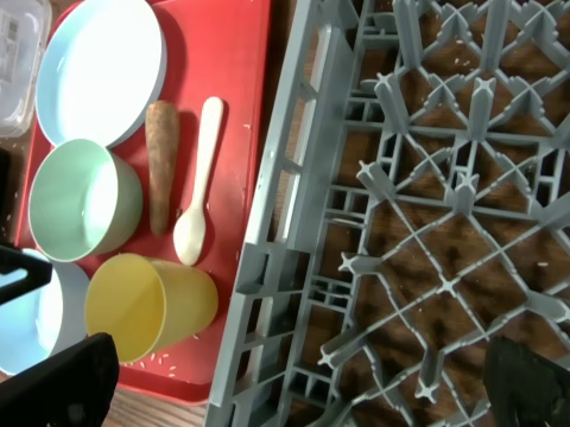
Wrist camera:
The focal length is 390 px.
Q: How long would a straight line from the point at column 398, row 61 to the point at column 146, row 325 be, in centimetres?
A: About 28.6 cm.
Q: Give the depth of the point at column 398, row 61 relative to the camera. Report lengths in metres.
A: About 0.291 m.
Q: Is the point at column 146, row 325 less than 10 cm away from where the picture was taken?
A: No.
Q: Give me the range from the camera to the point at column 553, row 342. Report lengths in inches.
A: About 9.3 in.
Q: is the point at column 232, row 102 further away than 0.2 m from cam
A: Yes.
